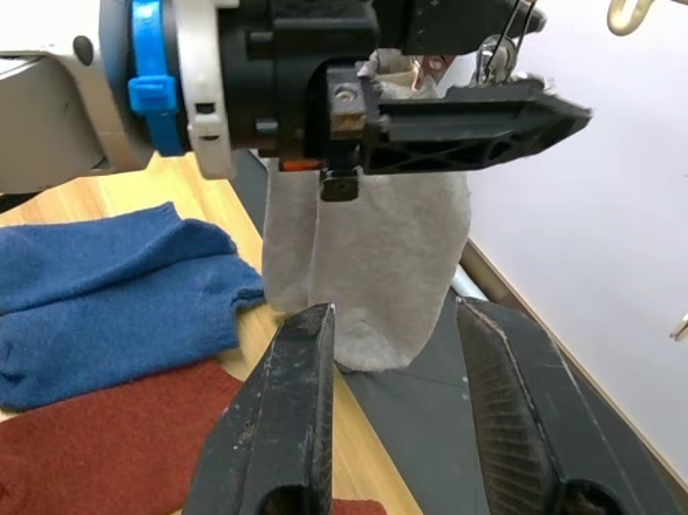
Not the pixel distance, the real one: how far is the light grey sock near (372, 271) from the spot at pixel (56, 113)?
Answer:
181 millimetres
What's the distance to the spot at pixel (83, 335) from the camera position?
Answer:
323 millimetres
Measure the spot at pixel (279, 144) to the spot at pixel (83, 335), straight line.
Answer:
223 millimetres
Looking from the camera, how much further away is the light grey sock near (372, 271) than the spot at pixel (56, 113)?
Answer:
148 millimetres
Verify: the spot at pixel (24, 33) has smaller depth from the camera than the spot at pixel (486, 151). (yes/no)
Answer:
yes
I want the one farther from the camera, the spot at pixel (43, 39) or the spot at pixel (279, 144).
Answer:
the spot at pixel (279, 144)
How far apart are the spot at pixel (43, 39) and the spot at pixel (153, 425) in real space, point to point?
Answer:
222 millimetres
